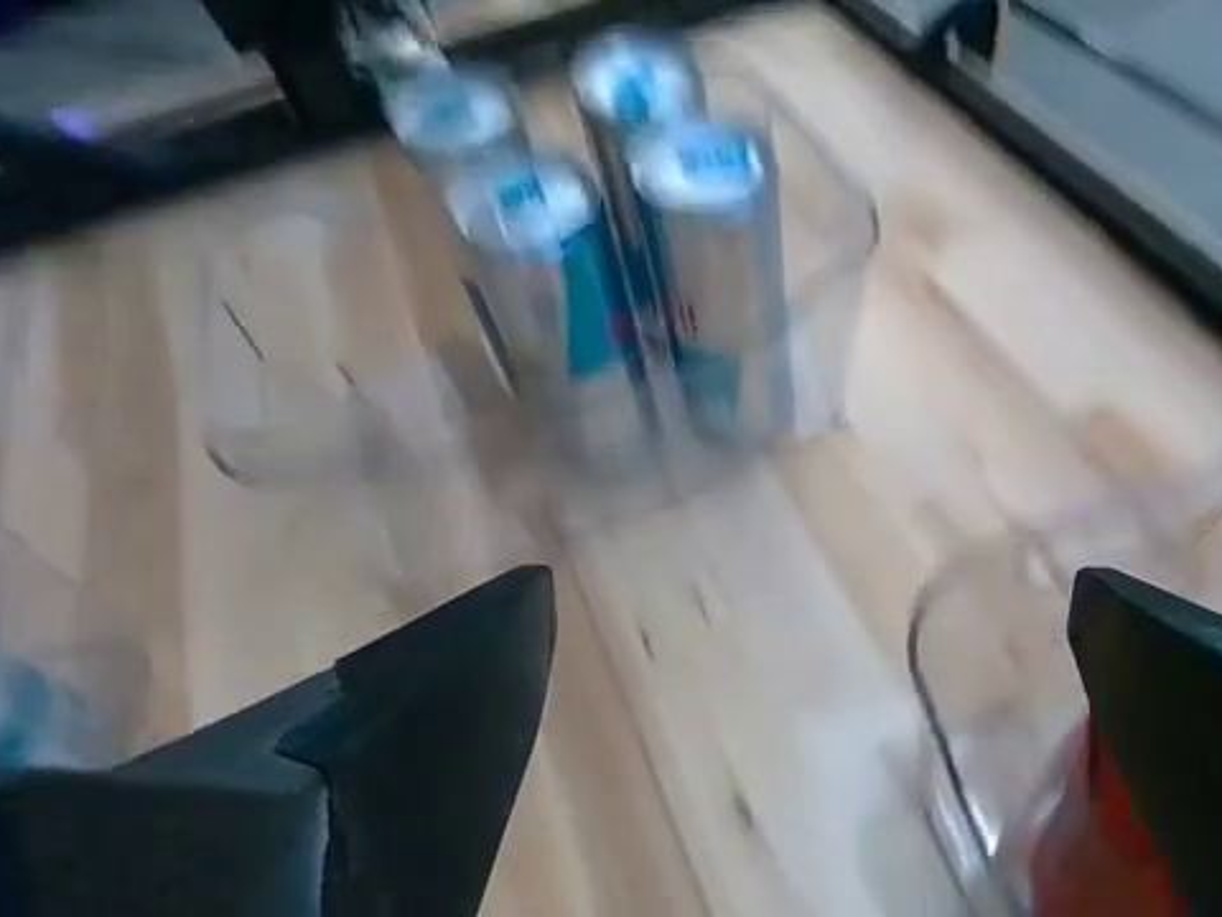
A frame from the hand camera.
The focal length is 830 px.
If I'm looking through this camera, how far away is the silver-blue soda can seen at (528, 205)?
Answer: 11.7 in
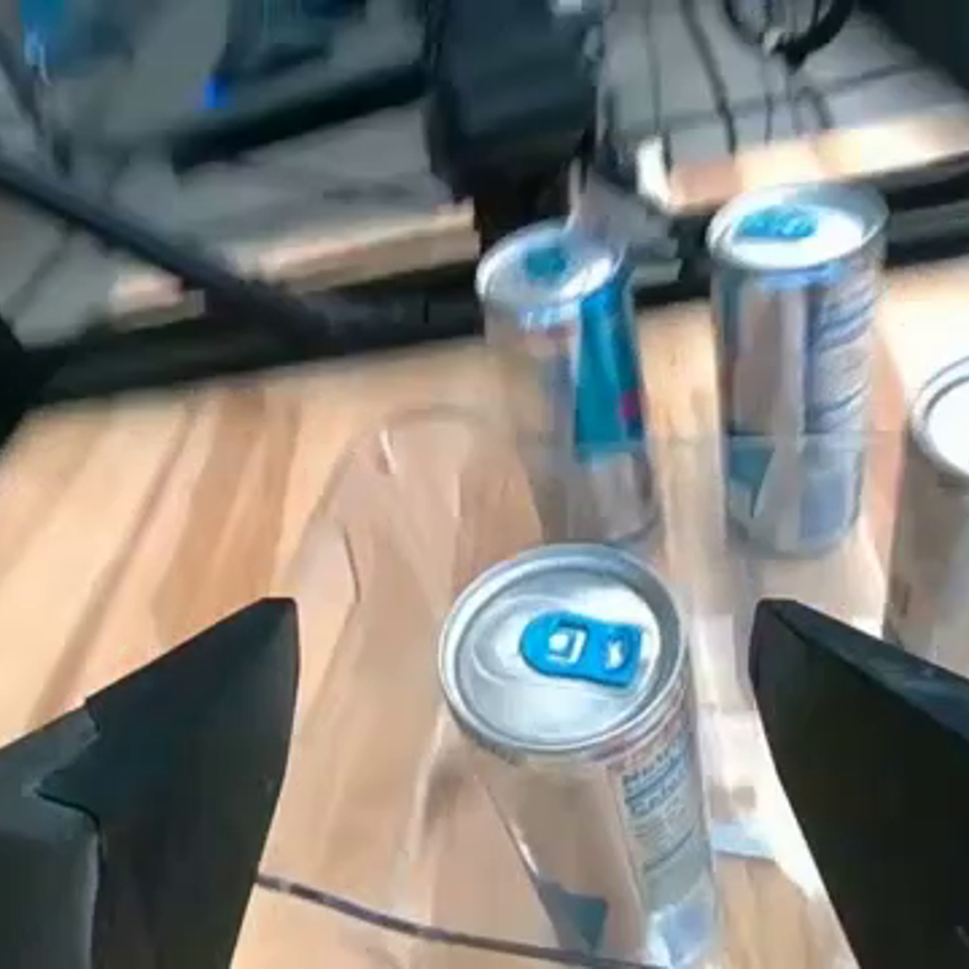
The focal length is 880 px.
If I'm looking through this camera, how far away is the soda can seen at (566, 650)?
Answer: 7.2 in
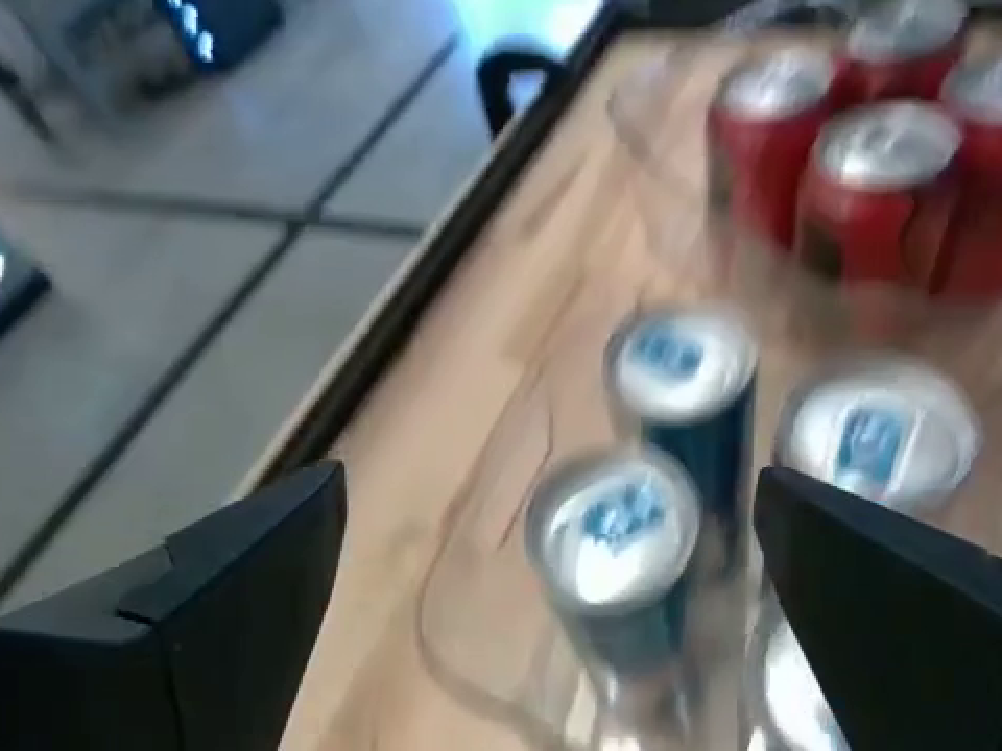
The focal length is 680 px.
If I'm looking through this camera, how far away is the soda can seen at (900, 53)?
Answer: 13.3 in
